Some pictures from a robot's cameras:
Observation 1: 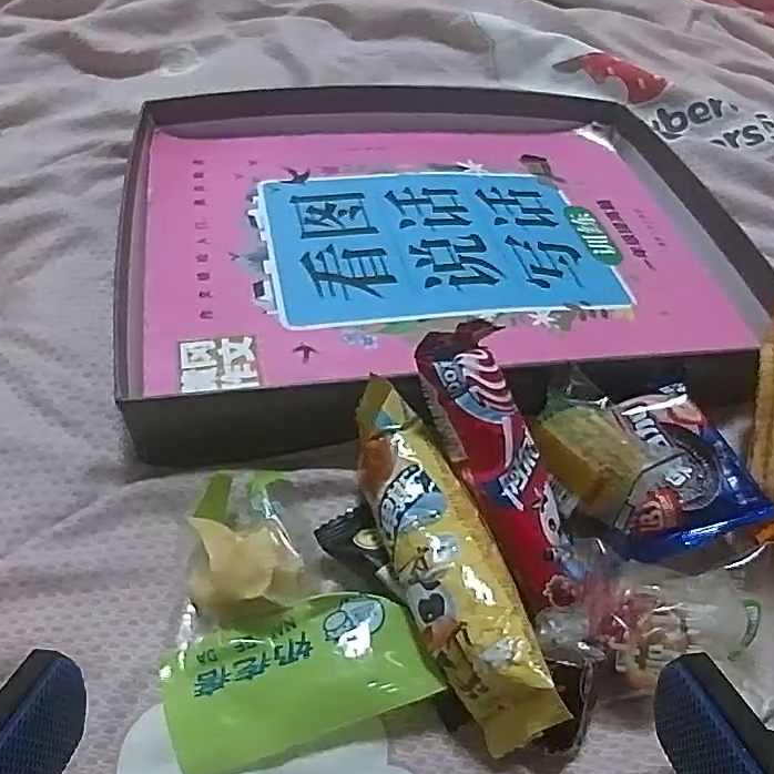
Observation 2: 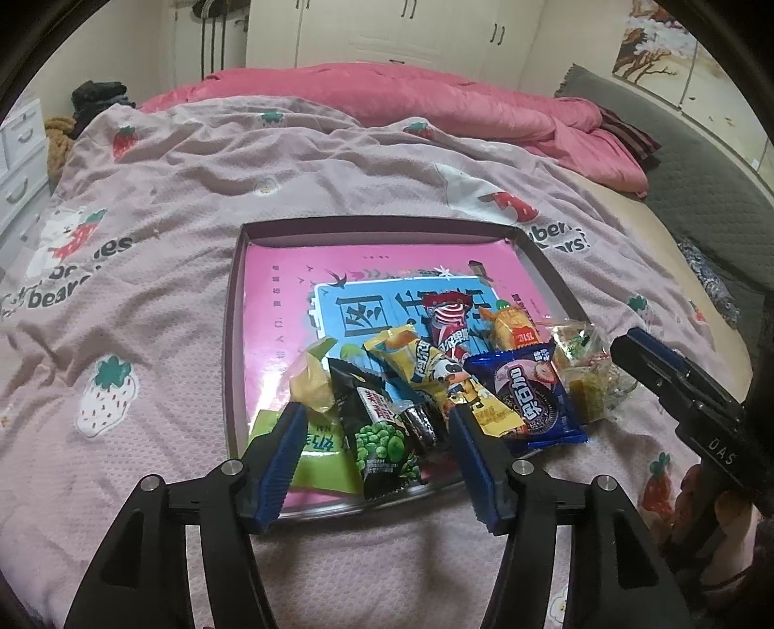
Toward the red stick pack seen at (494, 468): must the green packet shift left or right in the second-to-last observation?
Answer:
right
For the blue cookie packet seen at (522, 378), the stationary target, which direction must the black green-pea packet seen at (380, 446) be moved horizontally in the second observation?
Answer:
right
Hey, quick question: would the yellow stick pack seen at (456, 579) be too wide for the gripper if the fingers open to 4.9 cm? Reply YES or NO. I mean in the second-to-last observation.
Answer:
NO
